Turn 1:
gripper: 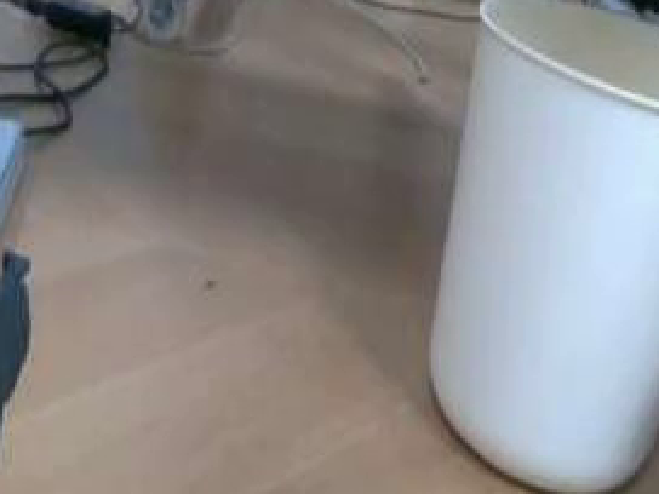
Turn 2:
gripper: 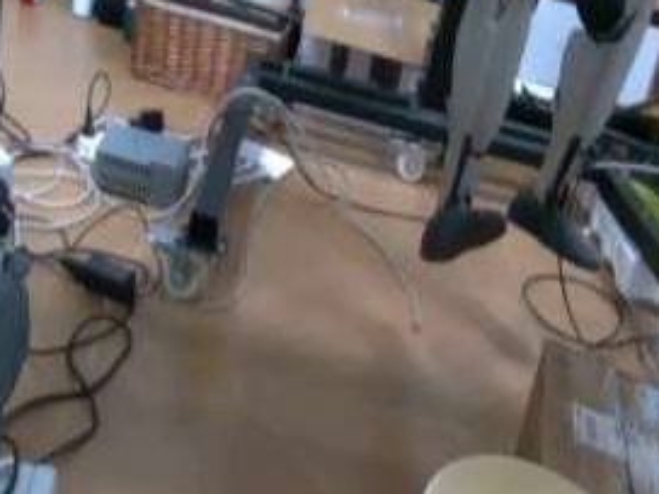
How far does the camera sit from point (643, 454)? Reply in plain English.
Estimated at 97.9 cm.
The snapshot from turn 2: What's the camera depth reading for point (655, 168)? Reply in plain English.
It's about 206.4 cm away.
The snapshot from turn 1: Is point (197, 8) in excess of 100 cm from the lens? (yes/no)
yes
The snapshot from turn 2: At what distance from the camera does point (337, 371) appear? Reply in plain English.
That's 135.9 cm.
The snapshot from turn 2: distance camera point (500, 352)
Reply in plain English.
About 153.4 cm.
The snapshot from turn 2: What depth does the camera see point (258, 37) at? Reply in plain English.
211.6 cm or so.
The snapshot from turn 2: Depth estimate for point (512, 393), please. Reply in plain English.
Approximately 143.5 cm.
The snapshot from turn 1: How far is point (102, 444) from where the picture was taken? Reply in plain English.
Point (102, 444) sits about 56.3 cm away.
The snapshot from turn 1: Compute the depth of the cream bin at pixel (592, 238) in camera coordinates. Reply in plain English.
The depth is 53.2 cm.
